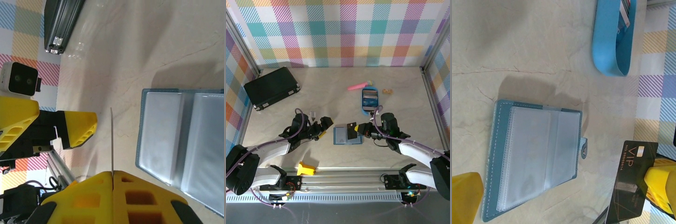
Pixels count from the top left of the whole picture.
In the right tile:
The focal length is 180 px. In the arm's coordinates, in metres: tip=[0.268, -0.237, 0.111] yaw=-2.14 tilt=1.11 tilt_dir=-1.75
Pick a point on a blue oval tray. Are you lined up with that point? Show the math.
Blue oval tray: pixel (612, 42)
Going straight down, the gripper lands at: (464, 154)
Gap right in the image ≈ 0.204 m
Gap up in the image ≈ 0.121 m
Image right, in the arm's axes = (cos(yaw), sin(yaw)) = (cos(-2.14), sin(-2.14)) = (-0.539, -0.842)
Image up, in the arm's axes = (-sin(yaw), cos(yaw)) = (0.842, -0.539)
Move = gap right · image right + gap up · image up = 0.204 · (-0.539, -0.842) + 0.121 · (0.842, -0.539) = (-0.008, -0.237) m
Target = tip + move = (0.268, -0.237) + (-0.008, -0.237) = (0.260, -0.474) m
Distance to move = √((-0.008)² + (-0.237)²) = 0.237 m
Lined up (within 0.02 m)? 0.237 ≥ 0.02, so no
